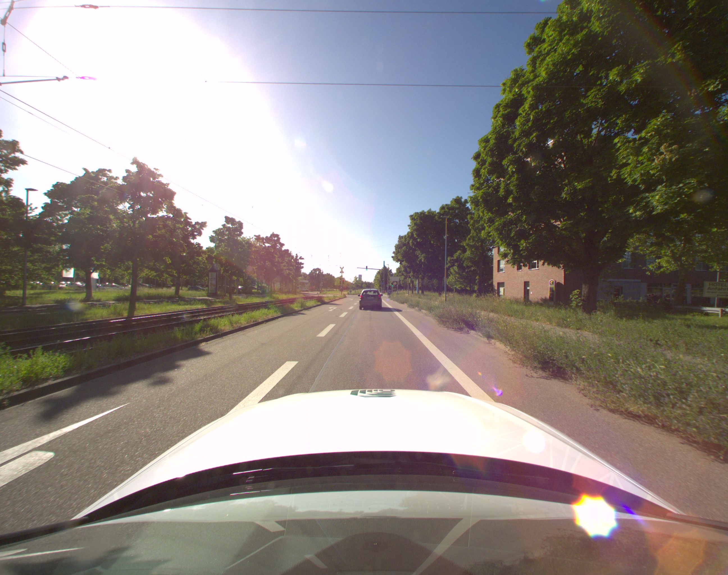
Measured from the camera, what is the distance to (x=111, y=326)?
12.1 m

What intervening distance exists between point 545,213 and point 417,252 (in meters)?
22.8

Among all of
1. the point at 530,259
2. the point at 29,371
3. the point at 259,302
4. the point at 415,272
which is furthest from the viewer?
the point at 415,272

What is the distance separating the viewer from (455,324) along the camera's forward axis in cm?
983

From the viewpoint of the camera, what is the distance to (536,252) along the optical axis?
38.9 feet

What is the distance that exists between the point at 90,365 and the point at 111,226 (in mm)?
17563

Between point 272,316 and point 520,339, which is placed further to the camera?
point 272,316

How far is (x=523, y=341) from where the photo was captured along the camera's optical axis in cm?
512

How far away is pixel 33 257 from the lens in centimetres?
2356

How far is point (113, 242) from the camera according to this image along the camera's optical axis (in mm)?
16488

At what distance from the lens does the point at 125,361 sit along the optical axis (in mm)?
5399

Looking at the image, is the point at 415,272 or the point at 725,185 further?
the point at 415,272

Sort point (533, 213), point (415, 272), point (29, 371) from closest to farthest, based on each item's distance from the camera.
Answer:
point (29, 371)
point (533, 213)
point (415, 272)

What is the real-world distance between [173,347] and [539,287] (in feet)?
135

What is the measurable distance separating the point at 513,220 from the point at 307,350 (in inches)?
423

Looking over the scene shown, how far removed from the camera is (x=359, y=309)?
19.6m

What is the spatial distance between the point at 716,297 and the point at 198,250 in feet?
177

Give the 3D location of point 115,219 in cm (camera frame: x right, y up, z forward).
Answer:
(-1487, 385, 1596)

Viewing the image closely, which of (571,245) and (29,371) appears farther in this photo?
(571,245)

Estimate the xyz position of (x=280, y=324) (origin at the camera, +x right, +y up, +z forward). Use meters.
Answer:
(-3.74, -1.60, 11.43)

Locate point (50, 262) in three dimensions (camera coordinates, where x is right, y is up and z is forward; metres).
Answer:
(-27.71, 2.03, 23.70)

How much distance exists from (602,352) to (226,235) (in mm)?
30533

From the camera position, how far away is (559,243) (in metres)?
12.1
